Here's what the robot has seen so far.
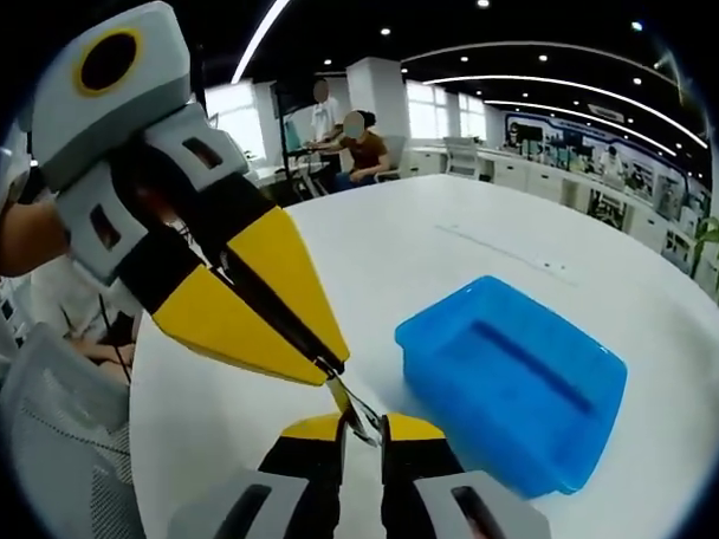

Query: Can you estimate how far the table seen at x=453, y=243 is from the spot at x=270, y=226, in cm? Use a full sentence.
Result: A string stretched from the spot at x=270, y=226 to the table seen at x=453, y=243 would measure 38.8 cm.
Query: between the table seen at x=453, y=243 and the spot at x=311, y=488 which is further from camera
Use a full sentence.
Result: Between the table seen at x=453, y=243 and the spot at x=311, y=488, the greater distance from the camera belongs to the table seen at x=453, y=243.
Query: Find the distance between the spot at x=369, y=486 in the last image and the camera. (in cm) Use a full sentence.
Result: By my estimate, the spot at x=369, y=486 in the last image is 11.7 cm from the camera.
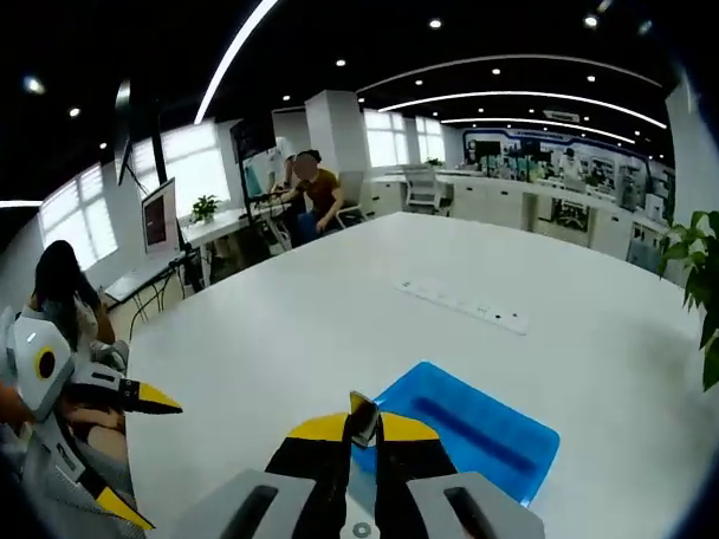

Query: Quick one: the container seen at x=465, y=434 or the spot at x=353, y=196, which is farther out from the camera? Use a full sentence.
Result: Of the spot at x=353, y=196 and the container seen at x=465, y=434, the one sitting further away is the spot at x=353, y=196.
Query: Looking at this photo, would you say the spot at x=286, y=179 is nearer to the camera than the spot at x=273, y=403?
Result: No.
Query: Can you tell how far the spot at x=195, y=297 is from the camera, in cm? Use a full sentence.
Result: The range from the camera to the spot at x=195, y=297 is 60.9 cm.
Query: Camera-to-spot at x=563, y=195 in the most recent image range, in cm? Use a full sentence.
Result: The distance from the camera to the spot at x=563, y=195 in the most recent image is 178.6 cm.
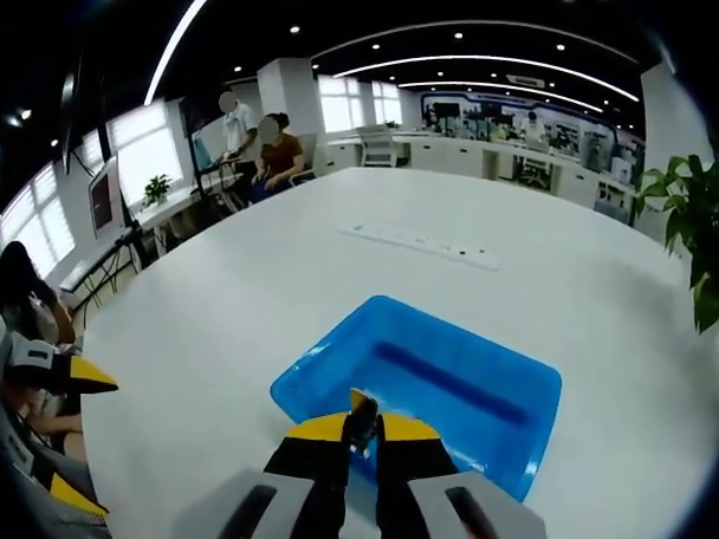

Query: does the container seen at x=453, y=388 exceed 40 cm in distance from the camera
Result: No.
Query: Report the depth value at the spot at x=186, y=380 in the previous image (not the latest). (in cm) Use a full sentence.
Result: Measured from the camera, the spot at x=186, y=380 in the previous image (not the latest) is 31.2 cm away.
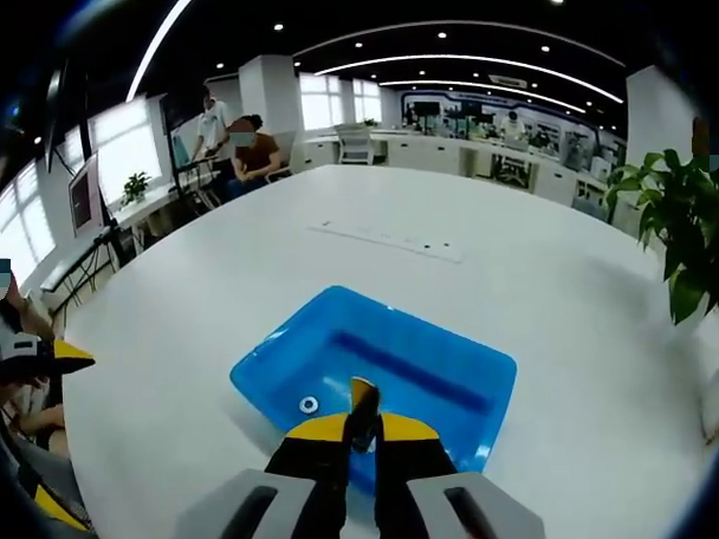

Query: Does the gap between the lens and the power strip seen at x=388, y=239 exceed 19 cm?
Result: Yes.
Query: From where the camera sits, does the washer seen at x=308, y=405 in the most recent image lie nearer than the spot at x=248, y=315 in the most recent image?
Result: Yes.
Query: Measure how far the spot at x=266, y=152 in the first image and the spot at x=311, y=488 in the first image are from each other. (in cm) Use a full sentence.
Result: The distance from the spot at x=266, y=152 in the first image to the spot at x=311, y=488 in the first image is 462.4 cm.
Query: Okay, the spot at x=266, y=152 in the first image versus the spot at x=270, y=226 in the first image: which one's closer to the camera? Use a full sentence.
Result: Of the spot at x=266, y=152 in the first image and the spot at x=270, y=226 in the first image, the lower depth value goes to the spot at x=270, y=226 in the first image.
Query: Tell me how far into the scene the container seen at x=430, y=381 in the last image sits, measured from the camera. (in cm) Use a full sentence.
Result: The container seen at x=430, y=381 in the last image sits 18.6 cm from the camera.
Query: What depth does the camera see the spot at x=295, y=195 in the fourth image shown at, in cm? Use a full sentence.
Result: Along the camera's viewing axis, the spot at x=295, y=195 in the fourth image shown is 67.0 cm out.
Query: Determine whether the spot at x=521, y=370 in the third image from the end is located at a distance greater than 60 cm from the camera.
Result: No.
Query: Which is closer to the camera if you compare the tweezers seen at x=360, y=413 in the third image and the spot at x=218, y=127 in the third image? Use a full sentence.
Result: Of the tweezers seen at x=360, y=413 in the third image and the spot at x=218, y=127 in the third image, the shallower in depth is the tweezers seen at x=360, y=413 in the third image.
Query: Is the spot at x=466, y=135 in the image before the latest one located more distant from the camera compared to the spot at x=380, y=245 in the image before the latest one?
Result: Yes.
